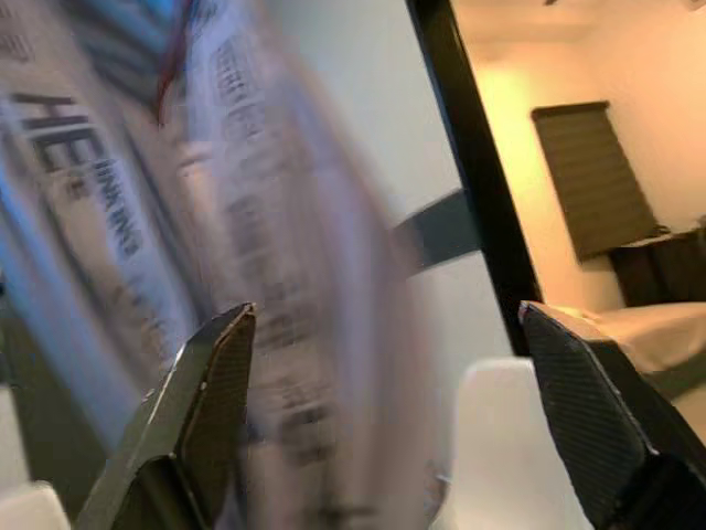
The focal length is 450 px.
From the camera's point of view, which is nearer: the spot at pixel (601, 438) or the spot at pixel (525, 310)?
The spot at pixel (601, 438), by the look of it.
Find which of the spot at pixel (141, 474) and the spot at pixel (605, 348) lies farther from the camera.
The spot at pixel (605, 348), it's more distant.
In the actual world, the spot at pixel (141, 474) is how far from the spot at pixel (525, 310)? Roughly is fine.
Somewhere around 9 cm.
Between the spot at pixel (605, 348) and the spot at pixel (147, 444), how far is it? Roughly is fine.
Around 8 cm.
